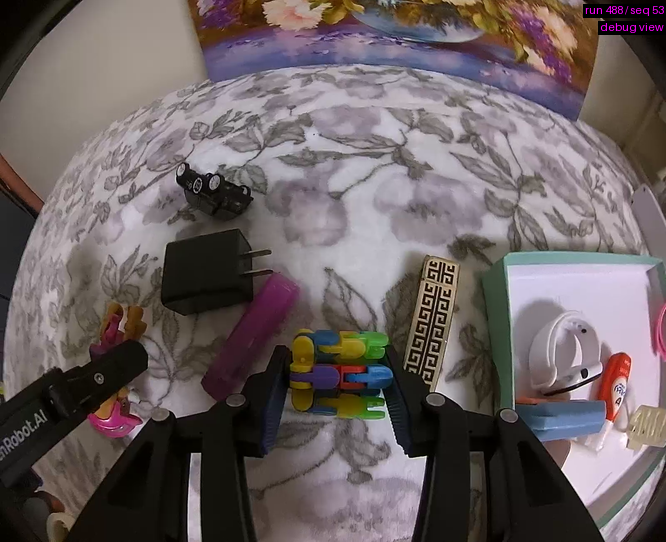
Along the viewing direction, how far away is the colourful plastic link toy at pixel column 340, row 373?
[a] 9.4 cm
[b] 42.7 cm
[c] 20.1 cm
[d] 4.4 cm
a
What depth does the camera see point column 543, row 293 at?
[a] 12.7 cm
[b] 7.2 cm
a
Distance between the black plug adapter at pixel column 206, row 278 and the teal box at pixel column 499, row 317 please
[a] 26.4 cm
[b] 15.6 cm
b
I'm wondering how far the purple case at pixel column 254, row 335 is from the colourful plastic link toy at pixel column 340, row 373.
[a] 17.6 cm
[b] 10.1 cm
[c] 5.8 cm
c
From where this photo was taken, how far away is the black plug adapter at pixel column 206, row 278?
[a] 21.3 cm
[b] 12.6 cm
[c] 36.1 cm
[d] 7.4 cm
b
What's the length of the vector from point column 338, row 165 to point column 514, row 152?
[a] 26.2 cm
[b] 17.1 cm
b
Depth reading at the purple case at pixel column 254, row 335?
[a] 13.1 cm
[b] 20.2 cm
a
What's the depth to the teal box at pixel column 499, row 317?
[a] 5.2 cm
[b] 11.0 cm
b
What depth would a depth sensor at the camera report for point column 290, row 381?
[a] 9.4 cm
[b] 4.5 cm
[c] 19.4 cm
a
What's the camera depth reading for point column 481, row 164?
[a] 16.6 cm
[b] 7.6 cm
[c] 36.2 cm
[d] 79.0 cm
a
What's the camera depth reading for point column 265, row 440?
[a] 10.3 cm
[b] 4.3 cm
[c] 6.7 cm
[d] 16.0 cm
c
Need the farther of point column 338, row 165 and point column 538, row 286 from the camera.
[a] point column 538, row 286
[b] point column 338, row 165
b
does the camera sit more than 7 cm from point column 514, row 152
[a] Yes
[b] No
a
